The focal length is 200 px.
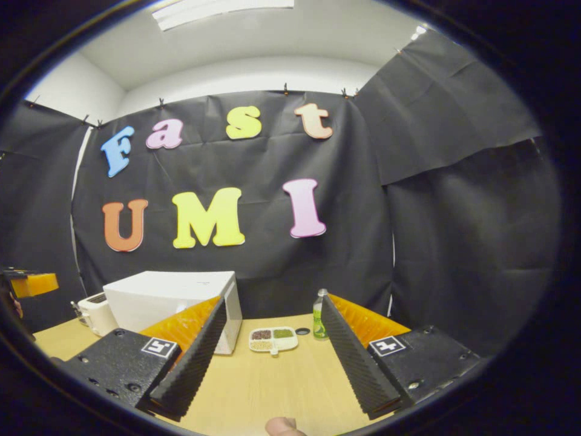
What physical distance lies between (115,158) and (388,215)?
4.893ft

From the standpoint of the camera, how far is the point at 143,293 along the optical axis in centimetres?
38.5

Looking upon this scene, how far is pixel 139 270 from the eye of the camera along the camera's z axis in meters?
0.721

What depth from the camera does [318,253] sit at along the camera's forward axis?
849mm

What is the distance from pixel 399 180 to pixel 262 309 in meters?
0.917

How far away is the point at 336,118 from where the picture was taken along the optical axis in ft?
3.259

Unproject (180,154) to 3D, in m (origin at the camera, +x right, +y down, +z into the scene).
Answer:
(-0.548, -0.374, 0.827)

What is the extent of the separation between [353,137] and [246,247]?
2.848 feet

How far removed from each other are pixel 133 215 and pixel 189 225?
322 millimetres

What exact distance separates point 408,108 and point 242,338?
1.279 metres

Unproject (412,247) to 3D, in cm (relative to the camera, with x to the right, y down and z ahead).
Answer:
(54.0, 14.2, 72.1)

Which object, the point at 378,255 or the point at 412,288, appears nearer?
the point at 412,288

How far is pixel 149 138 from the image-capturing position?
760mm

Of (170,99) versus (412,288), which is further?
(170,99)

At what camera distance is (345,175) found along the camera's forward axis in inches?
36.32

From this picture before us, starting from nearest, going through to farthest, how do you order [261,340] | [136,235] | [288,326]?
[261,340] < [288,326] < [136,235]

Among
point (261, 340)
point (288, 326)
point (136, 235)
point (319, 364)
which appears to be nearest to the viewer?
point (319, 364)

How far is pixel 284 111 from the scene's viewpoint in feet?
3.209

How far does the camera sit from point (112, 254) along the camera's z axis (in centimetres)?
67.0

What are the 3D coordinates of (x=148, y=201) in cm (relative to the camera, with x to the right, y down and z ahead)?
(-69.3, -9.9, 76.8)

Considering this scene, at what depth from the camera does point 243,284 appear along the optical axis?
2.583 feet

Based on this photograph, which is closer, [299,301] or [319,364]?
[319,364]

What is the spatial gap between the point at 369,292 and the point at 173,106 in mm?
1555
